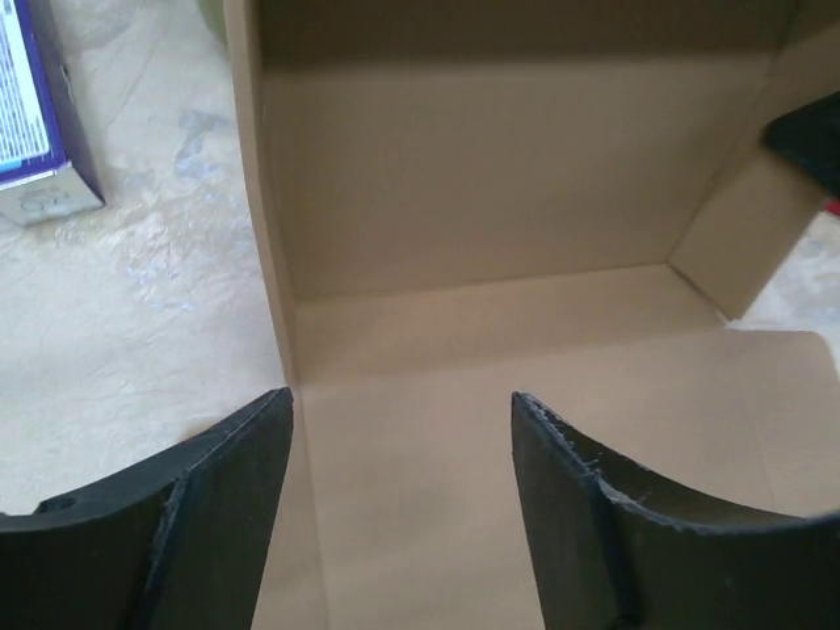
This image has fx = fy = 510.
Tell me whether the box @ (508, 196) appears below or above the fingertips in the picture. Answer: above
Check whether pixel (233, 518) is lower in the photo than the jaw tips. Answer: yes
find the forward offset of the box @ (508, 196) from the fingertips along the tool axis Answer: 0.147 m
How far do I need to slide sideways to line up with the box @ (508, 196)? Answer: right 0.051 m
